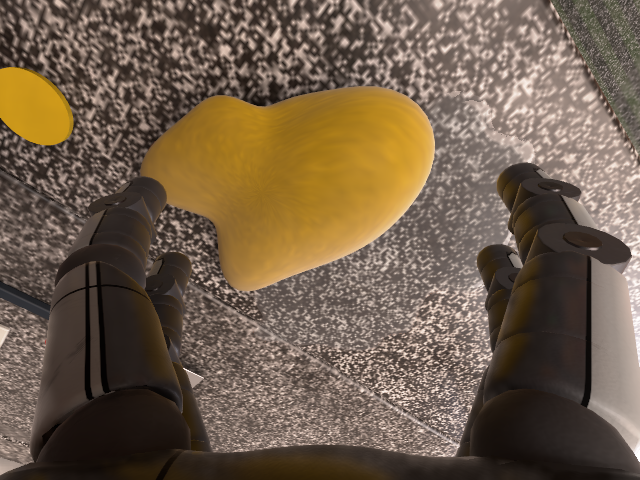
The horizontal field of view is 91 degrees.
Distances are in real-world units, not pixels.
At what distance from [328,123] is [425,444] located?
49.0 cm

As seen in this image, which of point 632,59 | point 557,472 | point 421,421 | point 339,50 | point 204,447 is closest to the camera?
point 557,472

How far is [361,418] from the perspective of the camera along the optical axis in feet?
1.405

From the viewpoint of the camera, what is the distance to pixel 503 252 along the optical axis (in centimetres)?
13.3

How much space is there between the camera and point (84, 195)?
255 mm

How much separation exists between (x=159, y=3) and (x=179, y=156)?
0.287 feet

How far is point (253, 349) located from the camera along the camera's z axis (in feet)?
1.164

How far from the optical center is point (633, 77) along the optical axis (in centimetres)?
99.4

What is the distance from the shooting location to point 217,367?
374 millimetres

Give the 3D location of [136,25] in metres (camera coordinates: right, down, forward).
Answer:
(-0.112, -0.131, 0.192)

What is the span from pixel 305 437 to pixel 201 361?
0.209 meters

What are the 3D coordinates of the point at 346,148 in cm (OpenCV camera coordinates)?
(1.5, -5.2, 17.9)

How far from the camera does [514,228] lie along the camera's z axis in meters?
0.096

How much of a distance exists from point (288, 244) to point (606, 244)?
0.181 m

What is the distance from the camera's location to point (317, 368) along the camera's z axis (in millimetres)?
371

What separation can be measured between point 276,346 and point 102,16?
312mm

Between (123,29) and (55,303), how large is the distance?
0.204m

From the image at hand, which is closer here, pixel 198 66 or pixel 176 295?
pixel 176 295

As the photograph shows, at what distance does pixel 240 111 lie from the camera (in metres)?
0.187

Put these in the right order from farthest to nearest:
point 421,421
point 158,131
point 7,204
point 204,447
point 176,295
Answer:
point 421,421
point 7,204
point 158,131
point 176,295
point 204,447

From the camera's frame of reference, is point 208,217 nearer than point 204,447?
No

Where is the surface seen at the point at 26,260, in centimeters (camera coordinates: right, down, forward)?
(-27.4, 1.9, 29.3)

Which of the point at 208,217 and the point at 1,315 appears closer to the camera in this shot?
the point at 208,217
